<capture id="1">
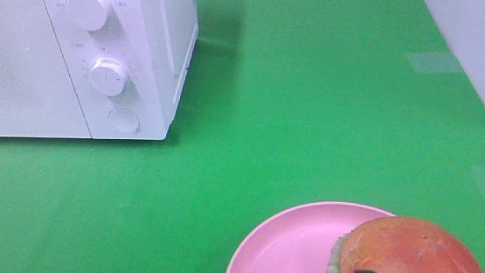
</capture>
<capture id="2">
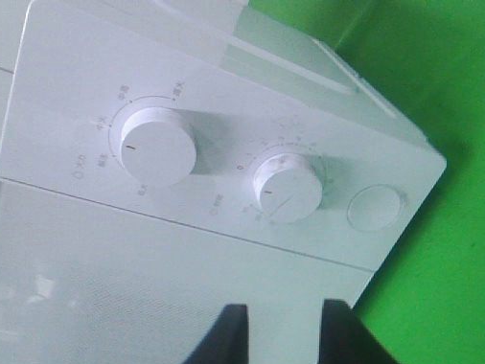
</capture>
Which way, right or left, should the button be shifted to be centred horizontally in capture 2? Left.
